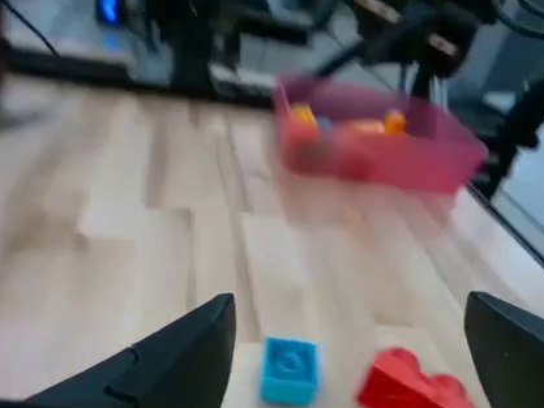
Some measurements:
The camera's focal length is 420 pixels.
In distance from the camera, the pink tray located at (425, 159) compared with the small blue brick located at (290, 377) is farther.
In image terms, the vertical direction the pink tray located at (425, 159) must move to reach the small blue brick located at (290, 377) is down.
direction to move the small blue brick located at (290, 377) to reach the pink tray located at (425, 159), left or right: right
